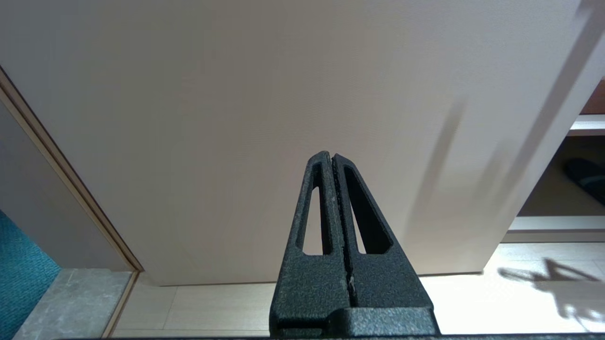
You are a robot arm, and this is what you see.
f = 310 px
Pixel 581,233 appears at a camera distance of 0.913 metres.
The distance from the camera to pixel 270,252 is 0.798 metres.
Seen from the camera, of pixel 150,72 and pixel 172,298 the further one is pixel 172,298.
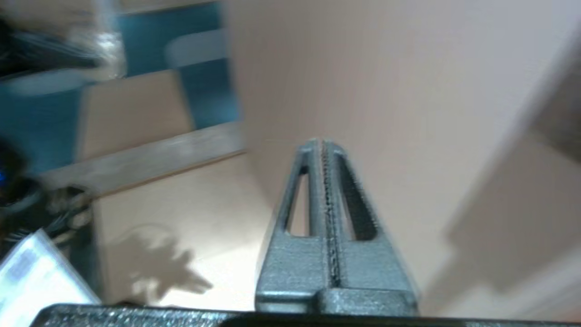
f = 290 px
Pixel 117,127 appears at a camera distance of 1.500 metres.
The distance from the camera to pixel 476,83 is 0.221 metres.
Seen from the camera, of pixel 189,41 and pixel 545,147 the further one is pixel 189,41.
